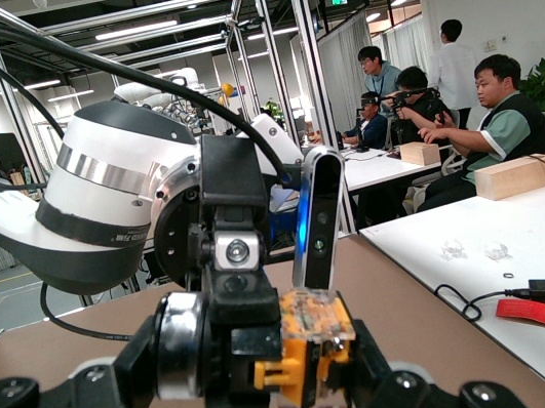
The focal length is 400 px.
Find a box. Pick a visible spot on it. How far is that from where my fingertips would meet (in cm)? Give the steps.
Where the fingertips would meet: at (259, 334), depth ≈ 16.4 cm
Box: at (514, 177), depth ≈ 130.5 cm
Ahead = object depth - fingertip depth = 130.5 - 16.4 = 114.1 cm
Right of the fingertips ≈ 76.9 cm
Down from the fingertips ≈ -10.1 cm
Straight-line distance = √(ahead² + right² + down²) = √(114.1² + 76.9² + (-10.1)²) = 138.0 cm
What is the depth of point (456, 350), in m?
0.67
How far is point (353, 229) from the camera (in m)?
1.31
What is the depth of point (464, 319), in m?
0.74
